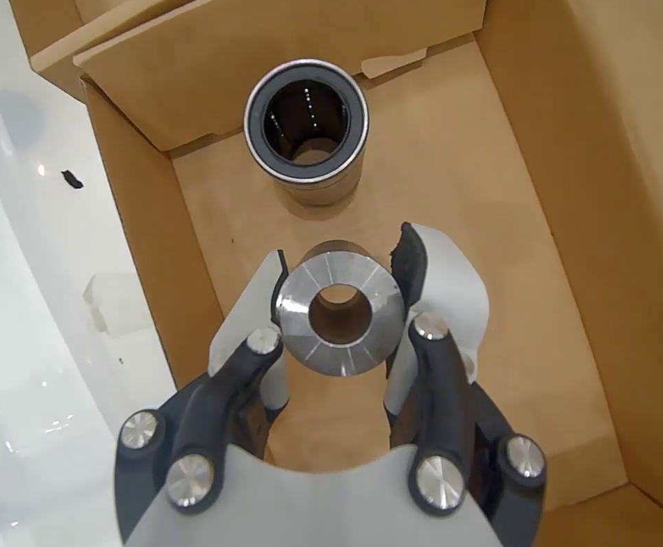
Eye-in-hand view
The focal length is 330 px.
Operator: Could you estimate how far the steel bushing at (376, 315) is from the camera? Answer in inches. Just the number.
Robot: 4.2
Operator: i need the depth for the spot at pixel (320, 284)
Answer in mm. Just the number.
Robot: 107
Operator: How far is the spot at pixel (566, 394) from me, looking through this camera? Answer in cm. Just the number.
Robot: 18.9
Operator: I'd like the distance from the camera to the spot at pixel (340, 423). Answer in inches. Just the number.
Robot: 8.1
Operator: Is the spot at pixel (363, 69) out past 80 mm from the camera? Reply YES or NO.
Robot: YES
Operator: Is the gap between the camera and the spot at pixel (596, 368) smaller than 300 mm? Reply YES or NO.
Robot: YES
